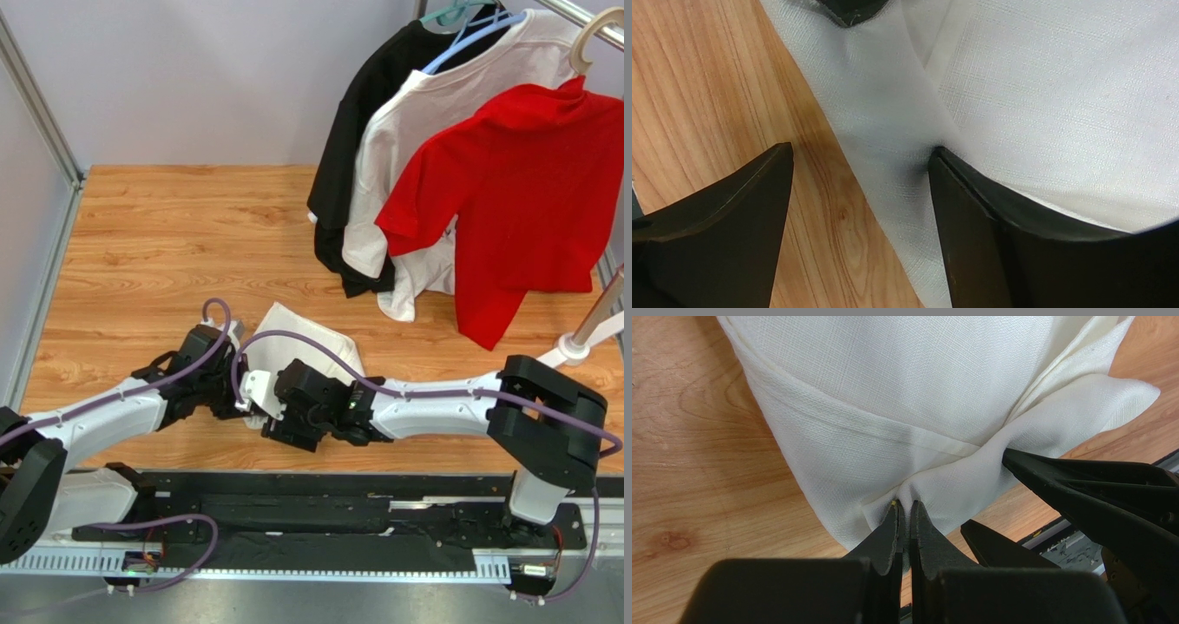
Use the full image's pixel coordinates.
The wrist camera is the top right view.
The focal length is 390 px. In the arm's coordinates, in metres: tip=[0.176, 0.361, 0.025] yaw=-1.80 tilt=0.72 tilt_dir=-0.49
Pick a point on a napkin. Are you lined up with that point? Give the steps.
Napkin: at (1095, 57)
Spot straight below the gripper: (856, 148)
Error right in the picture ≈ 0.110 m
Error up in the picture ≈ 0.035 m
Picture right, in the arm's axes = (cos(yaw), sin(yaw)) = (cos(-1.80), sin(-1.80)) = (-0.227, -0.974)
Picture up, in the arm's axes = (-sin(yaw), cos(yaw)) = (0.974, -0.227)
Move = error right × picture right + error up × picture up = 0.110 × (-0.227, -0.974) + 0.035 × (0.974, -0.227) = (0.009, -0.115) m
Goal = tip + move = (0.176, 0.361) + (0.009, -0.115) = (0.185, 0.246) m
Length of the move = √(0.009² + (-0.115)²) = 0.115 m
Lined up (within 0.02 m)? 0.115 ≥ 0.02, so no
